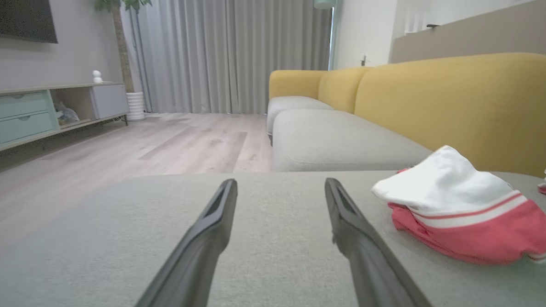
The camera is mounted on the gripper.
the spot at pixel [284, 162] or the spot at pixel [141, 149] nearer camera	the spot at pixel [284, 162]
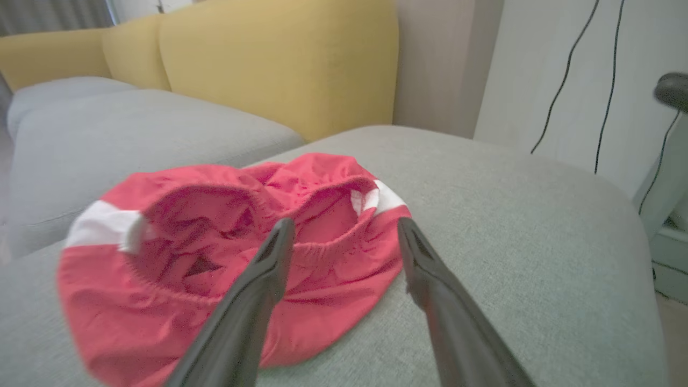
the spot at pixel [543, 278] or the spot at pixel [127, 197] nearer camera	the spot at pixel [127, 197]
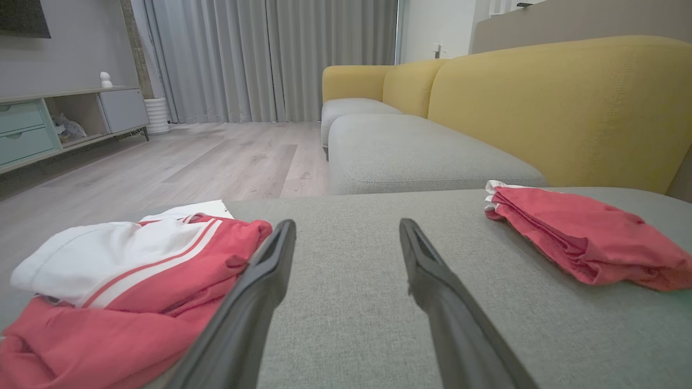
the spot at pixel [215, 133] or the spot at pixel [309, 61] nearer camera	the spot at pixel [215, 133]
